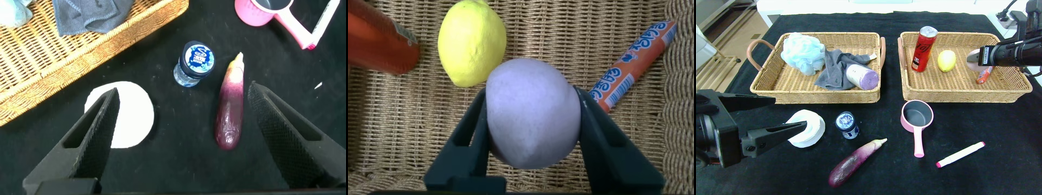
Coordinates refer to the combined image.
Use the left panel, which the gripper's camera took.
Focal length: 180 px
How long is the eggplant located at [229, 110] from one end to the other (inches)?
Looks like 6.0 in.
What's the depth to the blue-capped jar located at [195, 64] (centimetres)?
Roughly 22.8 cm.
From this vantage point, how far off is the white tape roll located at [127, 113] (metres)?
Maybe 0.268 m.
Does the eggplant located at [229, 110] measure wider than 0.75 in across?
yep
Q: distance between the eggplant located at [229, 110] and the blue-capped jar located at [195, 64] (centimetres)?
About 9.6 cm, straight-line.
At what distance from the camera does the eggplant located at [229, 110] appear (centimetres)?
About 26.8 cm from the camera.
